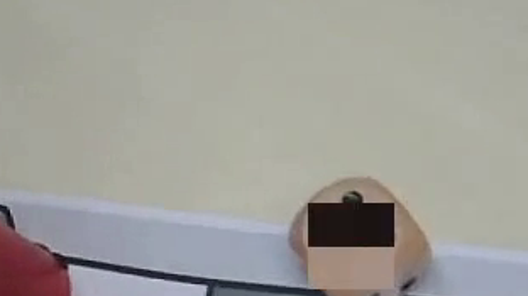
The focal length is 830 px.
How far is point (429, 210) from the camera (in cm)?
24.0
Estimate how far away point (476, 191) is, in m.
0.239
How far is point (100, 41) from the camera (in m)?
0.282
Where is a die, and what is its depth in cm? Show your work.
Position in the image: (361, 247)
Endpoints: (310, 198), (404, 291)
Apparent size = √((404 - 310)² + (291 - 198)²) = 132 px
Actual size ≈ 3.5 cm
Distance from the camera = focal length × actual size / apparent size = 830 × 3.5 / 132 = 22.0 cm
